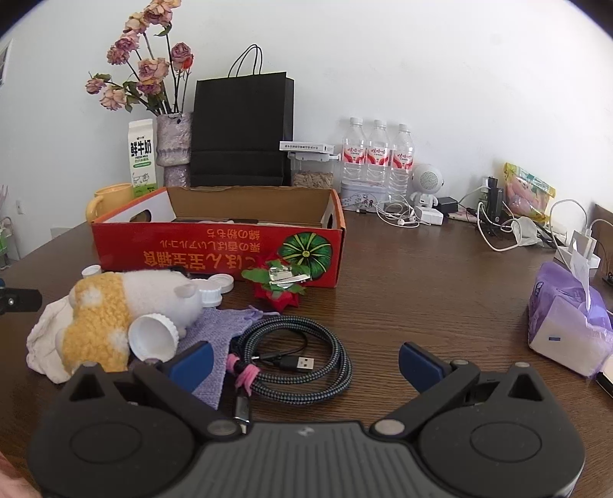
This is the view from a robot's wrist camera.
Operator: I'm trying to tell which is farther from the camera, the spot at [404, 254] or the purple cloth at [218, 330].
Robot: spot at [404, 254]
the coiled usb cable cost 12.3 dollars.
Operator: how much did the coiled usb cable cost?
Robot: 12.3 dollars
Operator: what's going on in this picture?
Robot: a black gripper is facing a cluttered dark wooden table with a red cardboard box, a plush toy, a coiled cable, a vase of flowers and other odds and ends against a white wall.
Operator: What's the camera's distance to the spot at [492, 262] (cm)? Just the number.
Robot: 42.9
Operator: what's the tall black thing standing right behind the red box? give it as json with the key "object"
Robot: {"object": "paper shopping bag"}
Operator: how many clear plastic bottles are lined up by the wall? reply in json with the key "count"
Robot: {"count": 3}
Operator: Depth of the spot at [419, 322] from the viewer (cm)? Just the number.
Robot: 27.3
